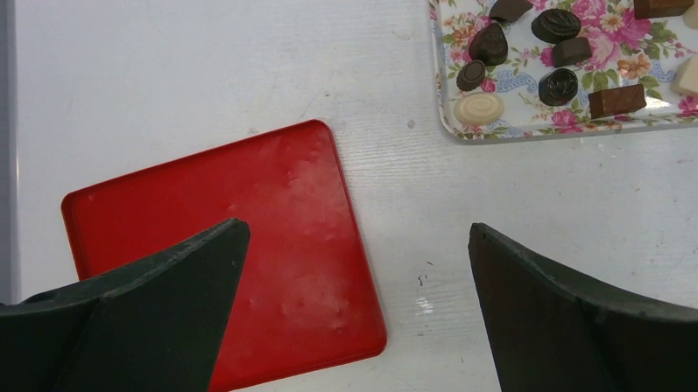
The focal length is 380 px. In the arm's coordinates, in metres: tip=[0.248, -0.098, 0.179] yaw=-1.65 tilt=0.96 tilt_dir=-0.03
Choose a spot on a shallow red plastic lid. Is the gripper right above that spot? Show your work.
Shallow red plastic lid: at (305, 325)
Spot straight below the gripper: (379, 221)
Gap right in the image ~ -0.062 m
Gap up in the image ~ -0.088 m
Image right, in the arm's axes = (cos(yaw), sin(yaw)) = (cos(-1.65), sin(-1.65)) = (-0.079, -0.997)
Image up, in the arm's axes = (-sin(yaw), cos(yaw)) = (0.997, -0.079)
Move = gap right * image right + gap up * image up = -0.062 * (-0.079, -0.997) + (-0.088) * (0.997, -0.079) = (-0.083, 0.069) m
Goal = tip + move = (0.248, -0.098) + (-0.083, 0.069) = (0.165, -0.029) m
Length of the move = sqrt((-0.083)**2 + 0.069**2) = 0.108 m
Lined up (within 0.02 m)? 0.108 >= 0.02, so no
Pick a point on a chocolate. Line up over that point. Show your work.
Chocolate: at (617, 101)
Spot straight below the gripper: (379, 221)
Gap right in the image ~ 0.185 m
Gap up in the image ~ 0.093 m
Image right, in the arm's axes = (cos(yaw), sin(yaw)) = (cos(-1.65), sin(-1.65)) = (-0.079, -0.997)
Image up, in the arm's axes = (-sin(yaw), cos(yaw)) = (0.997, -0.079)
Move = gap right * image right + gap up * image up = 0.185 * (-0.079, -0.997) + 0.093 * (0.997, -0.079) = (0.078, -0.192) m
Goal = tip + move = (0.248, -0.098) + (0.078, -0.192) = (0.326, -0.290) m
Length of the move = sqrt(0.078**2 + (-0.192)**2) = 0.207 m
Already lined up (within 0.02 m)? 0.207 >= 0.02, so no
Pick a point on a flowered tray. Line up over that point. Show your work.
Flowered tray: at (643, 48)
Spot straight below the gripper: (379, 221)
Gap right in the image ~ 0.213 m
Gap up in the image ~ 0.139 m
Image right, in the arm's axes = (cos(yaw), sin(yaw)) = (cos(-1.65), sin(-1.65)) = (-0.079, -0.997)
Image up, in the arm's axes = (-sin(yaw), cos(yaw)) = (0.997, -0.079)
Move = gap right * image right + gap up * image up = 0.213 * (-0.079, -0.997) + 0.139 * (0.997, -0.079) = (0.122, -0.223) m
Goal = tip + move = (0.248, -0.098) + (0.122, -0.223) = (0.370, -0.321) m
Length of the move = sqrt(0.122**2 + (-0.223)**2) = 0.254 m
Already lined up (within 0.02 m)? 0.254 >= 0.02, so no
